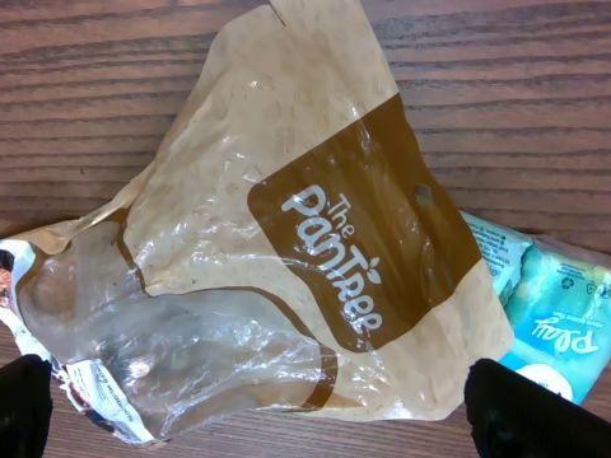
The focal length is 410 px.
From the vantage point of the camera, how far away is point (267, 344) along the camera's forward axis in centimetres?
15.5

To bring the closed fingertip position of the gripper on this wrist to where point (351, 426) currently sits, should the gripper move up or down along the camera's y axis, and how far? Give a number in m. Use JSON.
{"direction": "down", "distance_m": 0.074}

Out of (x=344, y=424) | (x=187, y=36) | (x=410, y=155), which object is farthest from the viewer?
(x=344, y=424)

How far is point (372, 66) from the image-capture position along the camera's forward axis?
0.130 meters

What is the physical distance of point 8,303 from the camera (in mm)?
183

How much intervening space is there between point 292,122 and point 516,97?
10.5 centimetres

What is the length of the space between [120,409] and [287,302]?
4.00 inches

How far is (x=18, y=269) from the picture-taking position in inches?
6.67

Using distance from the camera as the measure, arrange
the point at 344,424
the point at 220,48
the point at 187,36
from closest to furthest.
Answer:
the point at 220,48, the point at 187,36, the point at 344,424

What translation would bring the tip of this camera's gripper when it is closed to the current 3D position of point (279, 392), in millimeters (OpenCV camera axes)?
(-2, 31, 70)

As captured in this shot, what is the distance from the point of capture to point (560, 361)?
182 millimetres

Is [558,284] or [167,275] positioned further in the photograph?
[558,284]

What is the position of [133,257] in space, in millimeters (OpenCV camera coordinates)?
(-58, 10, 133)

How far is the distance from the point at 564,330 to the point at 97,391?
202 mm

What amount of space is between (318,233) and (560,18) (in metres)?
0.128

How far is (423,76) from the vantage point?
0.170 m

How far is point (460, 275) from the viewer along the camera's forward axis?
0.152m

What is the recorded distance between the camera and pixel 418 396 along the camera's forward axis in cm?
15.2

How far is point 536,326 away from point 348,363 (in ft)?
0.270

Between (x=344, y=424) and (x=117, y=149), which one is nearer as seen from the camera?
(x=117, y=149)

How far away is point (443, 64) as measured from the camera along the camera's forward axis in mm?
168

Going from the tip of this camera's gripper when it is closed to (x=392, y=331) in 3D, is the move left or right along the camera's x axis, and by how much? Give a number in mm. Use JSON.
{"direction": "right", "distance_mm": 38}

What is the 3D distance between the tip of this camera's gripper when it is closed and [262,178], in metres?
0.057

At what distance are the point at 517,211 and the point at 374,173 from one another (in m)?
0.091

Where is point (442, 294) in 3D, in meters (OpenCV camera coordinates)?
(0.047, 0.022, 0.146)

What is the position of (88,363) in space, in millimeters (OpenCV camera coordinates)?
(-94, 59, 171)

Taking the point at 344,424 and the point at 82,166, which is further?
the point at 344,424
